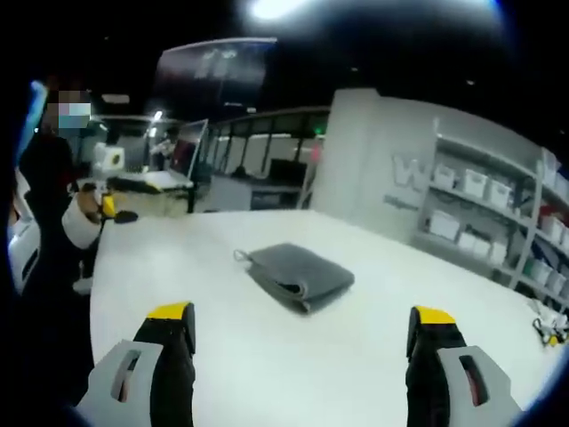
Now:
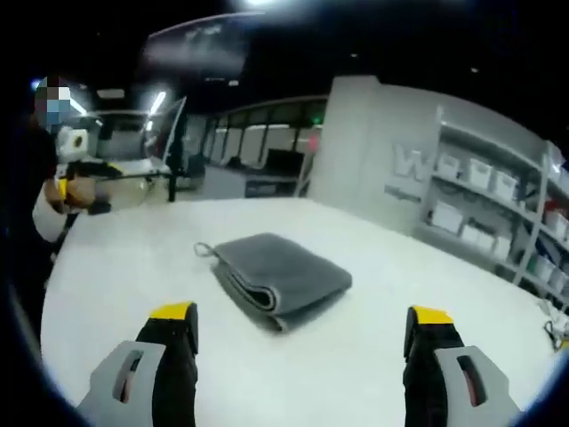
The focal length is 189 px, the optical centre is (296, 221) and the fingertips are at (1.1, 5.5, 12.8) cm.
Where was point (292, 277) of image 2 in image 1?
[311, 275]
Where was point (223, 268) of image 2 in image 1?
[259, 269]
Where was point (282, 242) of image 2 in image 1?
[300, 249]
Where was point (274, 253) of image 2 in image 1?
[295, 257]
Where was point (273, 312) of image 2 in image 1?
[302, 297]
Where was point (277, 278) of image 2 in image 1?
[300, 275]
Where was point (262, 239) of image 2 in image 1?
[285, 247]
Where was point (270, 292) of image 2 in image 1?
[300, 284]
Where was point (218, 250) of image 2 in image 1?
[253, 256]
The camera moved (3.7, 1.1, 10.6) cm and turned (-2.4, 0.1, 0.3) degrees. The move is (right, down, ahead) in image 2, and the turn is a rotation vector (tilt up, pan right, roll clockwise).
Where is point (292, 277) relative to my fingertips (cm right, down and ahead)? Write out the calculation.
Match in image 1: (311, 275)
Lens distortion: too large to triangulate
Depth by eye ≈ 26.3 cm
Right of the camera ≈ -0.6 cm
Down from the camera ≈ 8.0 cm
Offset = (right, down, depth) - fingertips = (-0.6, 8.0, 26.3) - (1.1, 5.5, 12.8) = (-1.7, 2.5, 13.5) cm
Between the fingers? no
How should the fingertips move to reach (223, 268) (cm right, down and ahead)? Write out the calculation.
Match in image 1: (259, 269)
Lens distortion: too large to triangulate
Depth by eye ≈ 27.4 cm
Right of the camera ≈ -11.4 cm
Down from the camera ≈ 7.3 cm
Offset = (right, down, depth) - fingertips = (-11.4, 7.3, 27.4) - (1.1, 5.5, 12.8) = (-12.5, 1.8, 14.6) cm
Between the fingers? no
